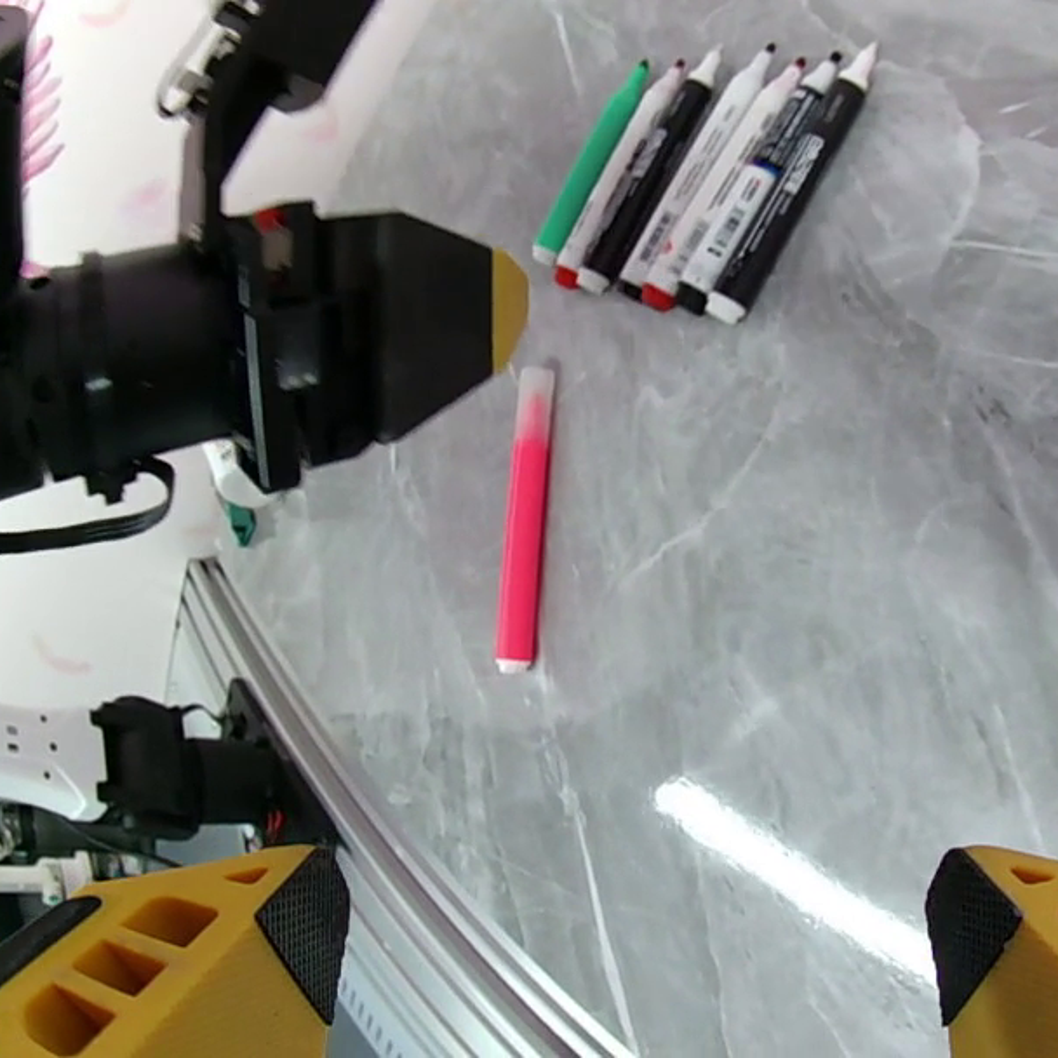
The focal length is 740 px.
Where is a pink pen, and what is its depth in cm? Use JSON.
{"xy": [519, 585], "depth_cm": 30.6}
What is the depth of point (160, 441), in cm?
14.9
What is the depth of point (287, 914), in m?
0.075
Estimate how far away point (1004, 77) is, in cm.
20.5
